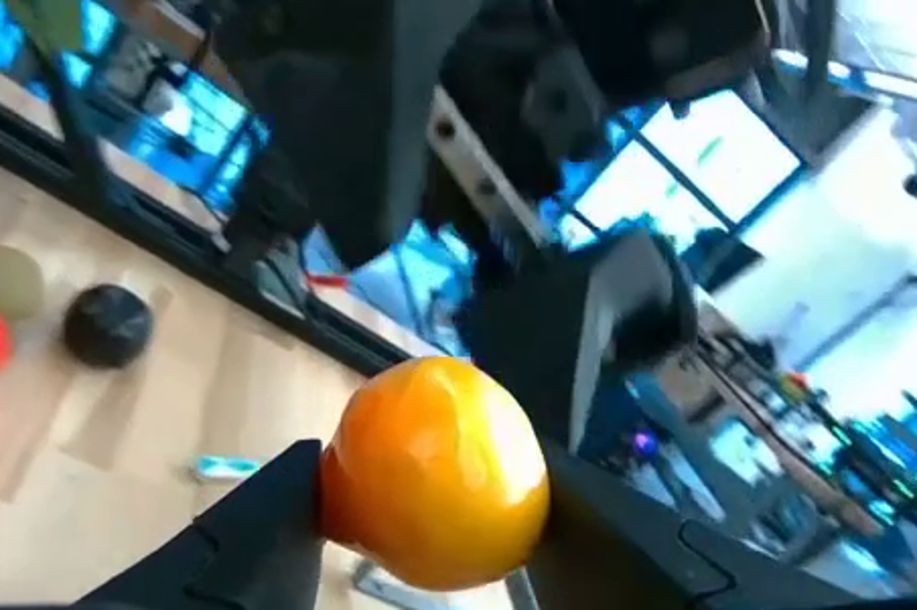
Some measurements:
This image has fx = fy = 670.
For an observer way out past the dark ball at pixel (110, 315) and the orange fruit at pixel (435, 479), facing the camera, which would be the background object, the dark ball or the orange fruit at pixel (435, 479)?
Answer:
The orange fruit.
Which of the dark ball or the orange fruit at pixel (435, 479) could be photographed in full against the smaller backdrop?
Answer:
The orange fruit.
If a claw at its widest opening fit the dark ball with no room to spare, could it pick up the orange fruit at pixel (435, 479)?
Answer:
Yes.
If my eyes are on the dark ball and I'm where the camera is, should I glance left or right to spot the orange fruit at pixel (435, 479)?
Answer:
Right.
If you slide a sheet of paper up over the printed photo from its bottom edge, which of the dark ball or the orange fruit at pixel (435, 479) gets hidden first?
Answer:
The orange fruit.
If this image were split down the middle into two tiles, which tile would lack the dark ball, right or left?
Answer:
Right.
